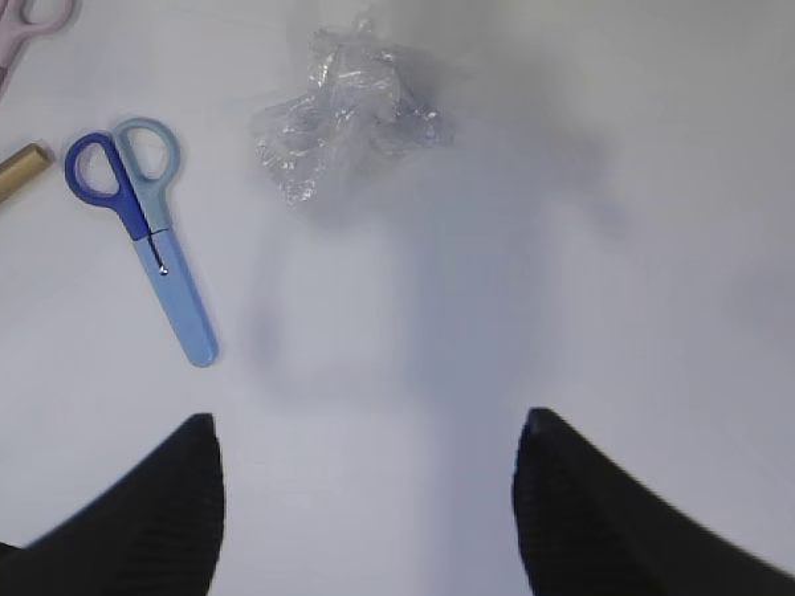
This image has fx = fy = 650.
Relative to the gripper, the blue scissors at (139, 201) is on the left.
In the camera picture, the jaws need to travel toward the pink scissors at (4, 27) by going up.
Depth-wise, along the approach, the blue scissors at (139, 201) lies in front of the fingers by twenty-one centimetres.
Aligning the TCP with the pink scissors at (4, 27) requires a shift to the left.
